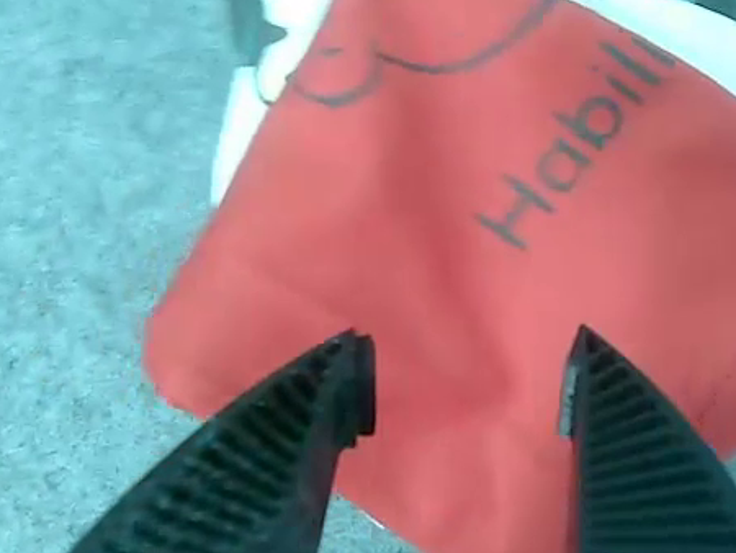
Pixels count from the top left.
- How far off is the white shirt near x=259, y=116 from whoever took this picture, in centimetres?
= 22.3
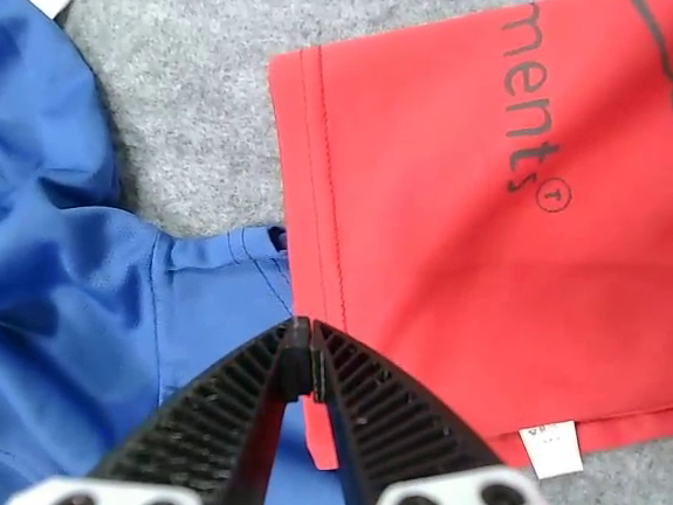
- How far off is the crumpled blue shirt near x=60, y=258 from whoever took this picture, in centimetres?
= 17.9
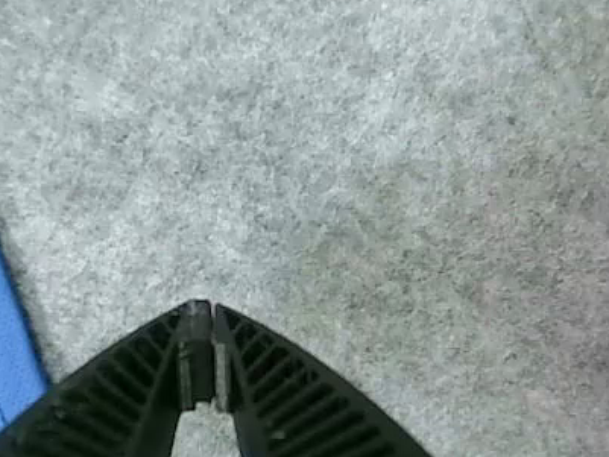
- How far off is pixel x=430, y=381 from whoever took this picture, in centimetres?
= 16.8
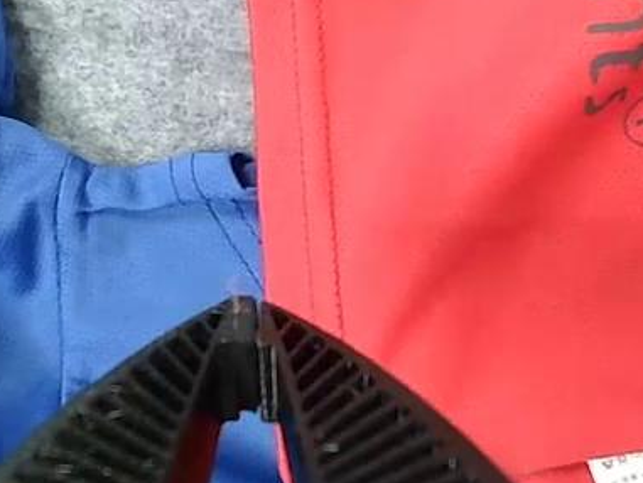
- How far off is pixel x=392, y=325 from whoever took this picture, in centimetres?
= 17.4
